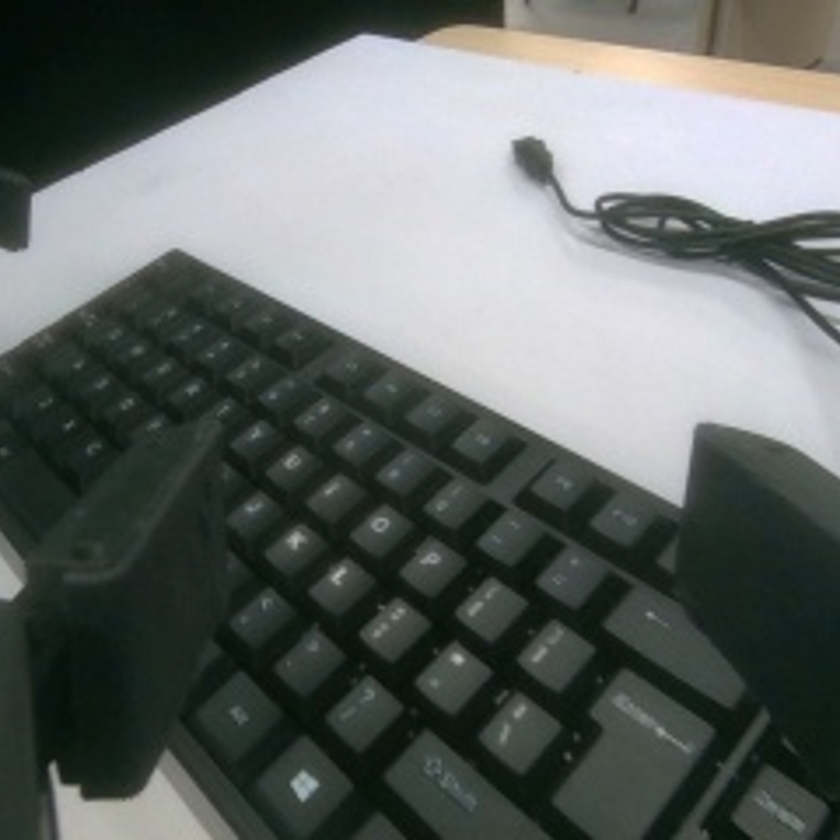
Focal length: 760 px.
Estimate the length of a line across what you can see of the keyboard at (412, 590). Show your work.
Physical size: about 12.7 cm
Endpoints: (187, 765), (582, 458)
Apparent size = sqrt((582 - 187)^2 + (765 - 458)^2) = 500 px
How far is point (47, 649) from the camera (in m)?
0.067
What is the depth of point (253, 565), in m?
0.209
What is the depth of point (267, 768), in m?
0.166
